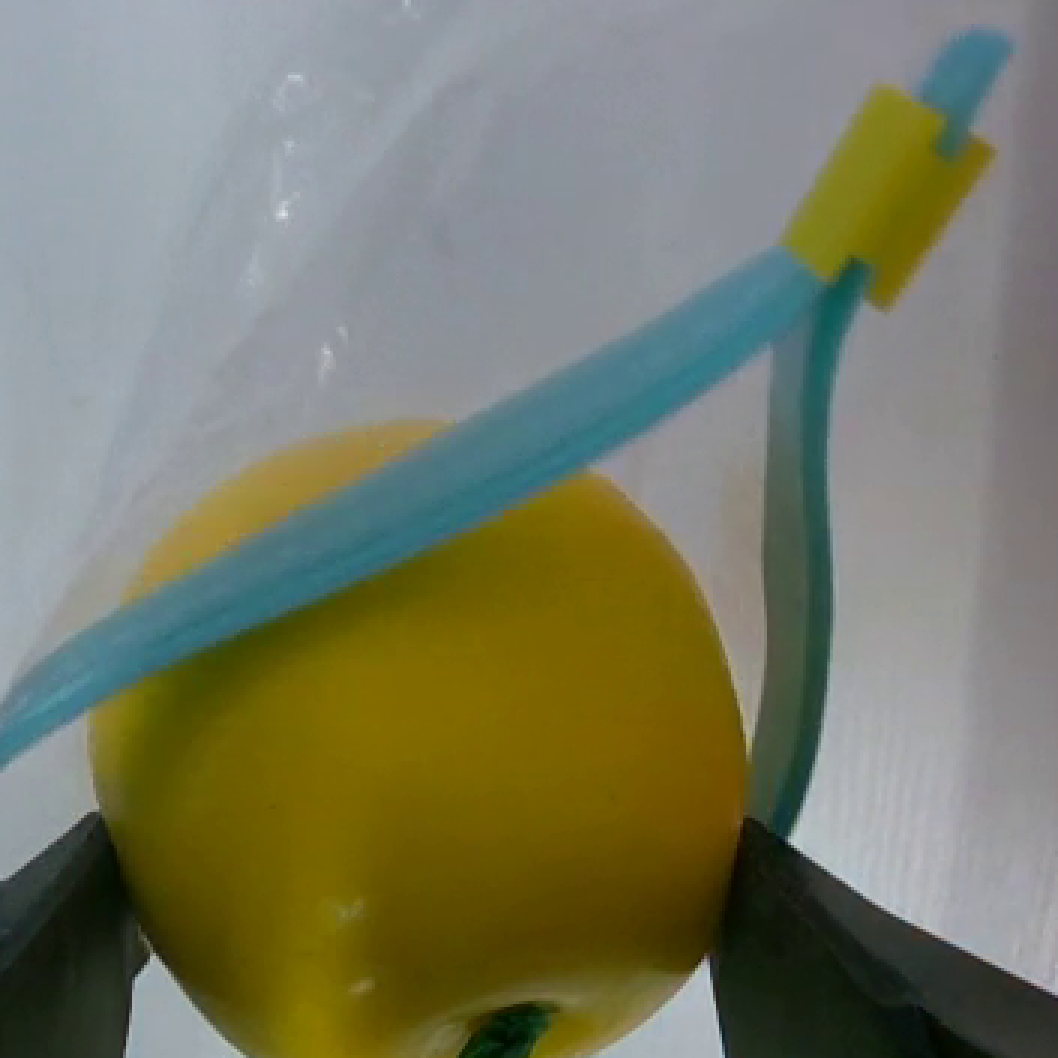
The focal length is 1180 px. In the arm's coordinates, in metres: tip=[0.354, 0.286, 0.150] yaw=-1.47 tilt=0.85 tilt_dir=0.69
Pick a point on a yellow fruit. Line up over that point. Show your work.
Yellow fruit: at (421, 825)
Where the gripper would land: (429, 842)
Error right in the picture ≈ 0.018 m
Error up in the picture ≈ 0.013 m
Picture right, in the arm's axes = (cos(yaw), sin(yaw)) = (cos(-1.47), sin(-1.47)) = (0.101, -0.995)
Picture up, in the arm's axes = (-sin(yaw), cos(yaw)) = (0.995, 0.101)
Move = error right × picture right + error up × picture up = 0.018 × (0.101, -0.995) + 0.013 × (0.995, 0.101) = (0.015, -0.017) m
Goal = tip + move = (0.354, 0.286) + (0.015, -0.017) = (0.369, 0.269) m
Length of the move = √(0.015² + (-0.017)²) = 0.023 m
Lined up to begin with (within 0.02 m)? 0.023 ≥ 0.02, so no
